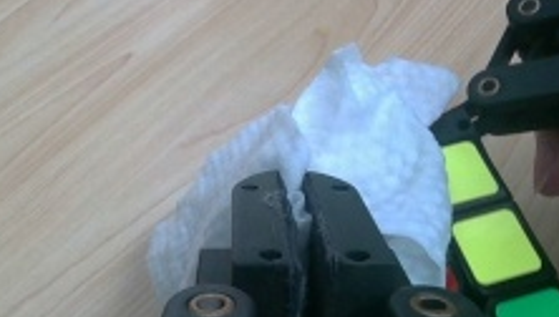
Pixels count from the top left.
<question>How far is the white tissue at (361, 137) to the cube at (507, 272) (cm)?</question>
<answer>Straight-line distance, the white tissue at (361, 137) to the cube at (507, 272): 4.0 cm.</answer>
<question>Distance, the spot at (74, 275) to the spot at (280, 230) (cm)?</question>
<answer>Taking depth into account, the spot at (74, 275) and the spot at (280, 230) are 13.5 cm apart.</answer>
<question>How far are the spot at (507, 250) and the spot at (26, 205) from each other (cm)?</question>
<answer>The Euclidean distance from the spot at (507, 250) to the spot at (26, 205) measures 17.4 cm.</answer>
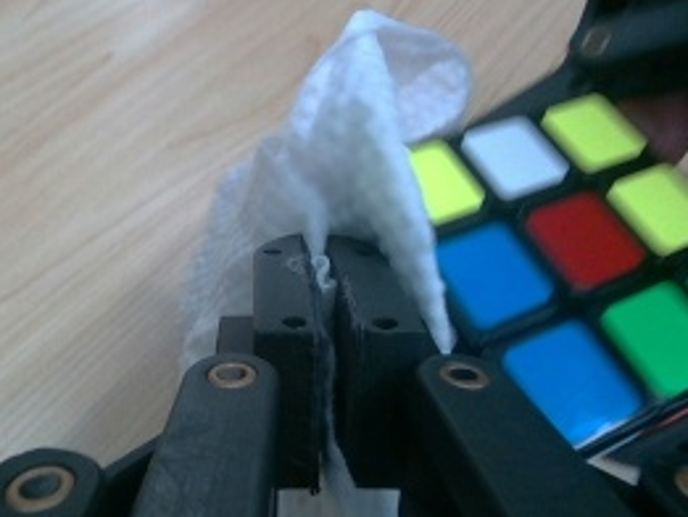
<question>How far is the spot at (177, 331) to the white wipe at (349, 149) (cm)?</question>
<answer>Straight-line distance, the spot at (177, 331) to the white wipe at (349, 149): 10.9 cm.</answer>
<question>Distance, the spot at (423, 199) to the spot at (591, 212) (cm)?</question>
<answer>Taking depth into account, the spot at (423, 199) and the spot at (591, 212) are 3.0 cm apart.</answer>
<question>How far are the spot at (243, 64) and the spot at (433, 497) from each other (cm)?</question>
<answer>The Euclidean distance from the spot at (243, 64) to the spot at (433, 497) measures 22.6 cm.</answer>
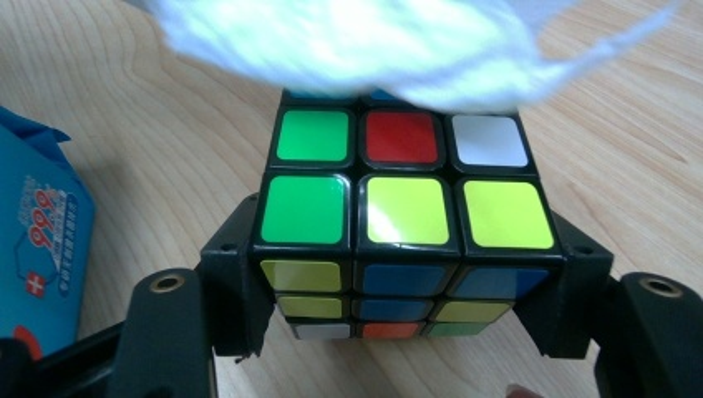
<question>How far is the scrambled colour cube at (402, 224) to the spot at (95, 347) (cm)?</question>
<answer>Straight-line distance, the scrambled colour cube at (402, 224) to the spot at (95, 347): 5.9 cm.</answer>
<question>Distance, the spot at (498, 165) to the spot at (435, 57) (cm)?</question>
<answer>Taking depth into account, the spot at (498, 165) and the spot at (435, 57) are 2.4 cm apart.</answer>
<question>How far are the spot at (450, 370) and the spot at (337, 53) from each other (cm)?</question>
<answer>The Euclidean distance from the spot at (450, 370) to the spot at (337, 53) measures 10.4 cm.</answer>
